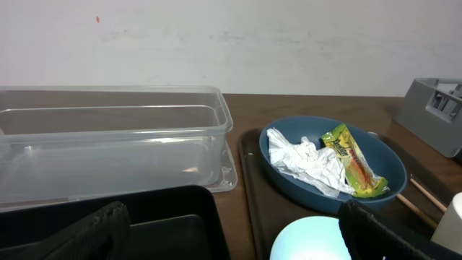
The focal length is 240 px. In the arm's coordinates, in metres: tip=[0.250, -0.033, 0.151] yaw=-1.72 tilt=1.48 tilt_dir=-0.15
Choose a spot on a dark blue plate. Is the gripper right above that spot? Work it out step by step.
Dark blue plate: at (296, 126)
Going straight down, the gripper lands: below the image
Gap right in the image ≈ 0.122 m
Gap up in the image ≈ 0.297 m
Image right, in the arm's axes = (cos(yaw), sin(yaw)) = (cos(-1.72), sin(-1.72)) = (-0.149, -0.989)
Image up, in the arm's axes = (-sin(yaw), cos(yaw)) = (0.989, -0.149)
Move = gap right × image right + gap up × image up = 0.122 × (-0.149, -0.989) + 0.297 × (0.989, -0.149) = (0.276, -0.165) m
Target = tip + move = (0.250, -0.033) + (0.276, -0.165) = (0.526, -0.198) m
Length of the move = √(0.276² + (-0.165)²) = 0.322 m
Lined up (within 0.02 m)? 0.322 ≥ 0.02, so no
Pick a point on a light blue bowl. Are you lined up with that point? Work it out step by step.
Light blue bowl: at (310, 239)
Going straight down, the gripper lands: below the image
Gap right in the image ≈ 0.094 m
Gap up in the image ≈ 0.087 m
Image right, in the arm's axes = (cos(yaw), sin(yaw)) = (cos(-1.72), sin(-1.72)) = (-0.149, -0.989)
Image up, in the arm's axes = (-sin(yaw), cos(yaw)) = (0.989, -0.149)
Move = gap right × image right + gap up × image up = 0.094 × (-0.149, -0.989) + 0.087 × (0.989, -0.149) = (0.072, -0.106) m
Target = tip + move = (0.250, -0.033) + (0.072, -0.106) = (0.322, -0.139) m
Length of the move = √(0.072² + (-0.106)²) = 0.128 m
Lined up (within 0.02 m)? 0.128 ≥ 0.02, so no
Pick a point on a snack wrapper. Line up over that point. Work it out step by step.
Snack wrapper: at (368, 183)
Going straight down, the gripper lands: below the image
Gap right in the image ≈ 0.201 m
Gap up in the image ≈ 0.177 m
Image right, in the arm's axes = (cos(yaw), sin(yaw)) = (cos(-1.72), sin(-1.72)) = (-0.149, -0.989)
Image up, in the arm's axes = (-sin(yaw), cos(yaw)) = (0.989, -0.149)
Move = gap right × image right + gap up × image up = 0.201 × (-0.149, -0.989) + 0.177 × (0.989, -0.149) = (0.145, -0.225) m
Target = tip + move = (0.250, -0.033) + (0.145, -0.225) = (0.395, -0.258) m
Length of the move = √(0.145² + (-0.225)²) = 0.268 m
Lined up to begin with (within 0.02 m)? 0.268 ≥ 0.02, so no
